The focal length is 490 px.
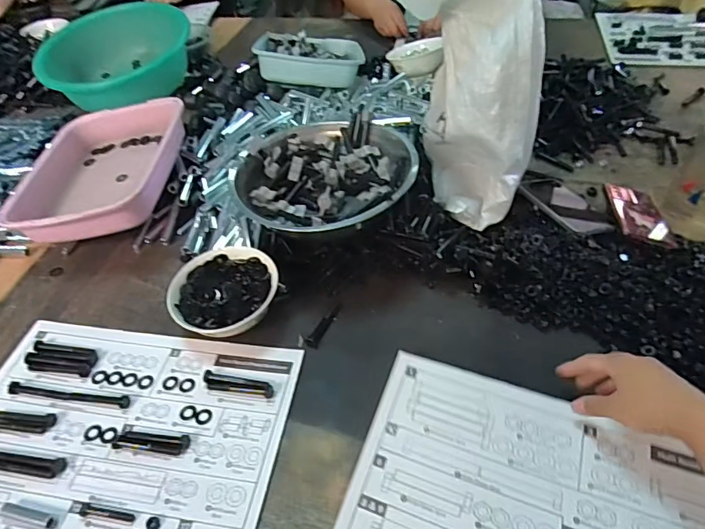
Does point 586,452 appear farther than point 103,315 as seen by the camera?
No

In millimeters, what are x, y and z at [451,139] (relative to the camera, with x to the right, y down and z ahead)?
(143, -181, 710)

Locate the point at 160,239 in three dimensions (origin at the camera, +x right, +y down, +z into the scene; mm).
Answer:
(-313, -41, 793)

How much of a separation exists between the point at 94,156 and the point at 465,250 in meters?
0.710

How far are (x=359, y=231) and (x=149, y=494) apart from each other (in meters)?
0.396

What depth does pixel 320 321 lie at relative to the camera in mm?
660

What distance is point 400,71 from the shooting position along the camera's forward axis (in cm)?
106.3

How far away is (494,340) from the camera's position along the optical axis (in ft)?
2.092

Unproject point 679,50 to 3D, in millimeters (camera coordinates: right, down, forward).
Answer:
(811, -531, 1227)

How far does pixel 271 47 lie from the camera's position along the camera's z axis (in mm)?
1196

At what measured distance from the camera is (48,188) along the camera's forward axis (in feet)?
2.712

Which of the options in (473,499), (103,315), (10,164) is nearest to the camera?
(473,499)

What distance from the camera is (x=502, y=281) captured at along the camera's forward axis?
0.657 m

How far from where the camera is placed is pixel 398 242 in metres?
0.673

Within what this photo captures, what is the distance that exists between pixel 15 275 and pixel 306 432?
22.09 inches

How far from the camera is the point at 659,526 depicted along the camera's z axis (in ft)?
1.470

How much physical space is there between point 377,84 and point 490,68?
17.88 inches

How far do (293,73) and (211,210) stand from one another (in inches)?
17.07

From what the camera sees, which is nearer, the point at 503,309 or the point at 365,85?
the point at 503,309

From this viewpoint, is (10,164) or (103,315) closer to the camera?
(103,315)

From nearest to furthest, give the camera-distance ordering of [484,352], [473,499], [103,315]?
[473,499], [484,352], [103,315]

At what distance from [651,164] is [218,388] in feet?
2.718

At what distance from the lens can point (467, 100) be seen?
66.4 centimetres
